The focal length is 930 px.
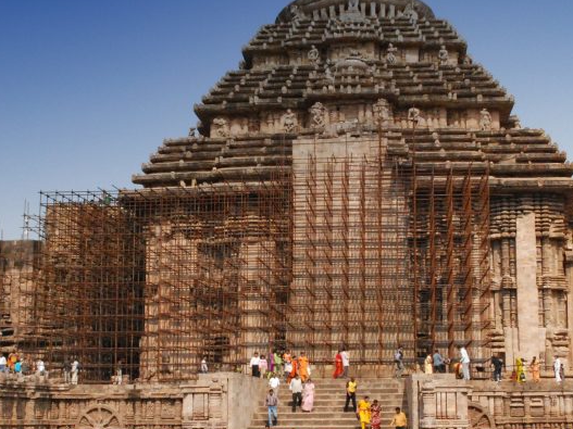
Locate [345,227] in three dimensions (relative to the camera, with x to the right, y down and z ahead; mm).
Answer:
(2090, 462, 33097)

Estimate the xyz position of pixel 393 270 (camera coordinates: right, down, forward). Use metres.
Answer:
(3.79, 2.01, 33.09)

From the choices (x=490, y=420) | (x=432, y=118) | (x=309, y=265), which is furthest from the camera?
(x=432, y=118)

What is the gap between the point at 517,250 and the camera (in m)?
34.5

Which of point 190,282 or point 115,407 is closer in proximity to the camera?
point 115,407

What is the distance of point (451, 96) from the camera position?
40.3 metres

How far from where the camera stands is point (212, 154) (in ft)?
124

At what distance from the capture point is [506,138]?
37.1m

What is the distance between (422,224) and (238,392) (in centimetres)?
1388

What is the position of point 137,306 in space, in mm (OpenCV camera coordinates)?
(-6171, 3828, 38515)

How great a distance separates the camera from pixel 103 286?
1405 inches

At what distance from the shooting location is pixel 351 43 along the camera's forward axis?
44.4 m

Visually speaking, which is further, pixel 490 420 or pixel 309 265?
pixel 309 265

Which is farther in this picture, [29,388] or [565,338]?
[565,338]

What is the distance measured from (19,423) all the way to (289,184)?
1299 centimetres

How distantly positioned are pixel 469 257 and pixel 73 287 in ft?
50.1

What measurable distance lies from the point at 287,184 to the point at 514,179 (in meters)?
8.46

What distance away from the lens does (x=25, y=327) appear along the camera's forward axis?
131ft

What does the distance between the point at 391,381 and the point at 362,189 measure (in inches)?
336

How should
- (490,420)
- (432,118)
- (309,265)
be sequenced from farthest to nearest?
(432,118) → (309,265) → (490,420)

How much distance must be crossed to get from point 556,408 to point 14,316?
79.8 feet

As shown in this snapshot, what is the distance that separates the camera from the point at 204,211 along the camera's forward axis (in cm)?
3581

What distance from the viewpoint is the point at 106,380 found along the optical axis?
3615 cm
